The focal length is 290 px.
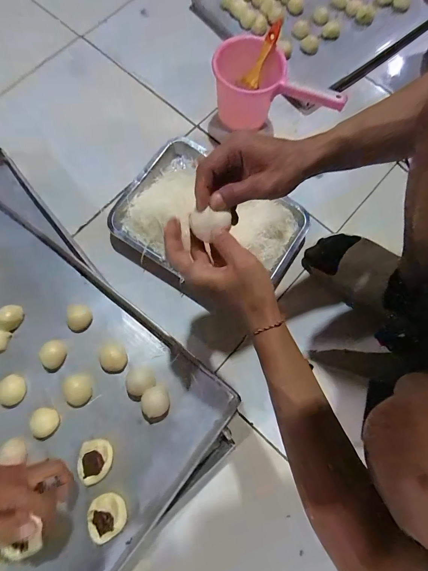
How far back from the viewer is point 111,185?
768 millimetres

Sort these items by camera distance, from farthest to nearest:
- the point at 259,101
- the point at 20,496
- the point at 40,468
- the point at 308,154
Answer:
the point at 259,101
the point at 40,468
the point at 20,496
the point at 308,154

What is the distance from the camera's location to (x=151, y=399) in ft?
1.479

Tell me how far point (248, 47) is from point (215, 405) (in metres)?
0.656

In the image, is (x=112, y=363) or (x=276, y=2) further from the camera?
(x=276, y=2)

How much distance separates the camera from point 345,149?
31.5cm

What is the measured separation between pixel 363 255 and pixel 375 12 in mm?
678

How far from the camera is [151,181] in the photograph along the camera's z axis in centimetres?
60.4

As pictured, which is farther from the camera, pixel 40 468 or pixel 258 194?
pixel 40 468

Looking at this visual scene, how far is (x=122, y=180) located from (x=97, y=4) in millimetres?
435

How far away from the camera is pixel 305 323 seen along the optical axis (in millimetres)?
564

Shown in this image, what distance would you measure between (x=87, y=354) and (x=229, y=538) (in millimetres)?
394

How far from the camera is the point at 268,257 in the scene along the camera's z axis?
54.6 cm

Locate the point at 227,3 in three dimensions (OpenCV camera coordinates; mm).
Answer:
(34, -715, 733)

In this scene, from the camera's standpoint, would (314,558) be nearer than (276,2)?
Yes

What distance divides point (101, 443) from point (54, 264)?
0.374 meters

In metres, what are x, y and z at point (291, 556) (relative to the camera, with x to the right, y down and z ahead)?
(0.127, 0.443, 0.473)

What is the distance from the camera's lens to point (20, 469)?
0.359 metres

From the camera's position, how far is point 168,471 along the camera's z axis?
1.495ft

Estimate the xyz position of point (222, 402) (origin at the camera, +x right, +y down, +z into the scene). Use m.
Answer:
(0.013, 0.187, 0.463)

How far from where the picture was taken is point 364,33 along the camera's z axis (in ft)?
2.407

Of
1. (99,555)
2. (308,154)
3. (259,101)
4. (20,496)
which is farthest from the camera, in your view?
(259,101)

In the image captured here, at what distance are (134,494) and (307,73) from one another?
0.964 metres
